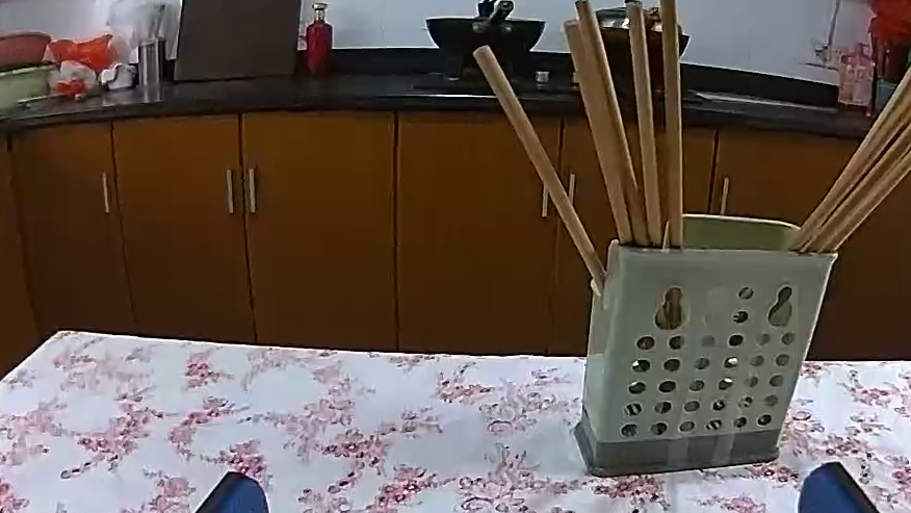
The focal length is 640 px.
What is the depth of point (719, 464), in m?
0.384
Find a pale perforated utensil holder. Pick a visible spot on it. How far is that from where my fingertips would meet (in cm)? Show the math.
Where the fingertips would meet: pixel (533, 458), depth ≈ 13.1 cm
Pale perforated utensil holder: pixel (701, 334), depth ≈ 34.4 cm
Ahead = object depth − fingertip depth = 34.4 − 13.1 = 21.3 cm
Right of the fingertips ≈ 9.2 cm
Down from the fingertips ≈ -1.1 cm
Straight-line distance = √(ahead² + right² + down²) = √(21.3² + 9.2² + (-1.1)²) = 23.2 cm
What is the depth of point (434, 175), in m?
1.456
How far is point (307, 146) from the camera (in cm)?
140.2
